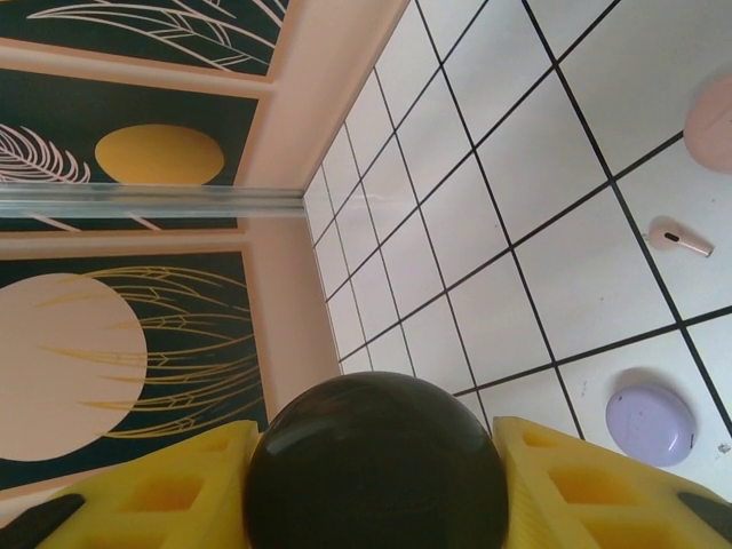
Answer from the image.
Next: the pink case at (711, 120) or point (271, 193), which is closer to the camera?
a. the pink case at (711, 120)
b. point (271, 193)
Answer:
a
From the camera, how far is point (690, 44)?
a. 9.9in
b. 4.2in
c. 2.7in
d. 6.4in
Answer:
a
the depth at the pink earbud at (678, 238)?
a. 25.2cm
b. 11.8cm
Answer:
a
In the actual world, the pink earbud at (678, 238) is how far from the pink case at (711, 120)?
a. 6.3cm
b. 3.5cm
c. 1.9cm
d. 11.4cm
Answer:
a
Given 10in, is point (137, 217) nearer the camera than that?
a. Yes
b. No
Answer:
b
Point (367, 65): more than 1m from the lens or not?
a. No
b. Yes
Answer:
a
